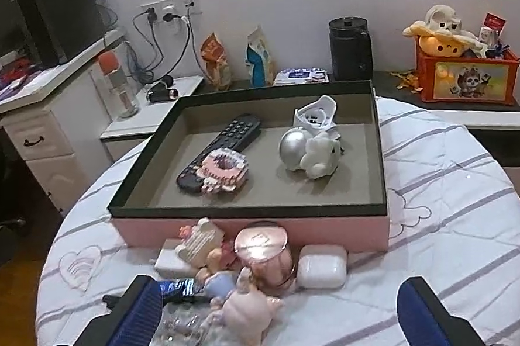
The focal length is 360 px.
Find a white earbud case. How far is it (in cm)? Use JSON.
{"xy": [323, 267], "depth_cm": 30.3}
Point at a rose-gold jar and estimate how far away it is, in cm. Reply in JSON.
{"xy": [264, 255], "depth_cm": 28.7}
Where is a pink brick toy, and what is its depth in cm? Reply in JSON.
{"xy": [226, 170], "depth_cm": 40.6}
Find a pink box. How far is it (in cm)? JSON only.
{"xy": [250, 229], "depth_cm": 30.9}
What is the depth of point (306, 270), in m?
0.303
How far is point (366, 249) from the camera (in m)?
0.322
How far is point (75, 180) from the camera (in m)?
1.171
